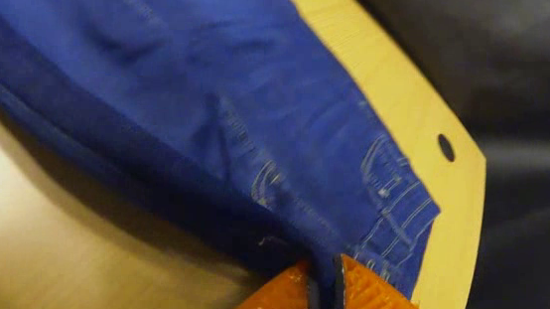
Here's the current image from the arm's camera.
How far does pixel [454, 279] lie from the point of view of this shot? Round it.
About 0.33 m.
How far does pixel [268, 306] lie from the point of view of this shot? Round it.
About 0.10 m.
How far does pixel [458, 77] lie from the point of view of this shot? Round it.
About 0.49 m.
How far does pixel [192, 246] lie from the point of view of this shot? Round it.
About 0.18 m.
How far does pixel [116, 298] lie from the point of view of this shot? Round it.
About 0.15 m.
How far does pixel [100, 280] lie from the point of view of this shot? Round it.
About 0.15 m.
